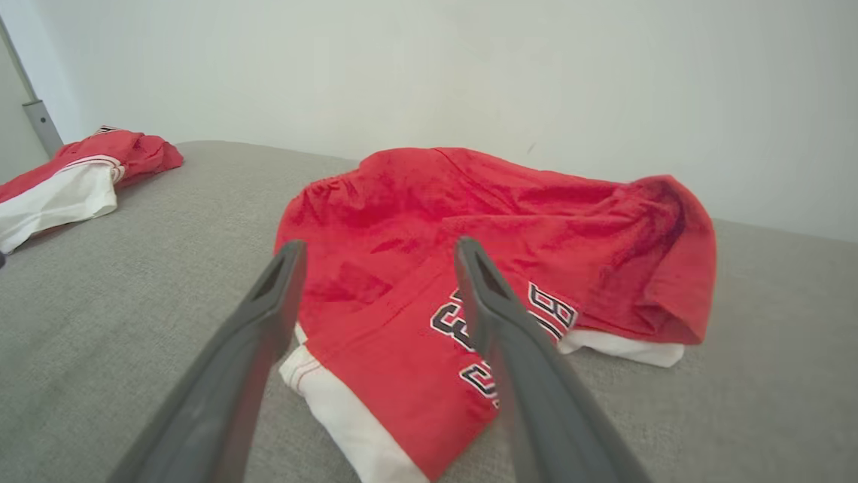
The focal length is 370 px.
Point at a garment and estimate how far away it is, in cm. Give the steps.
Location: (599, 246)
Opposite edges: (282, 375), (678, 183)
Size in the image = √((678 − 282)² + (375 − 183)²) = 440 px
Physical size ≈ 23.2 cm
Distance = focal length × physical size ÷ size in the image = 370 × 23.2 ÷ 440 = 19.5 cm
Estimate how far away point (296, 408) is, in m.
0.191
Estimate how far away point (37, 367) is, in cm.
22.6
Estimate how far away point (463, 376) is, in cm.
16.7
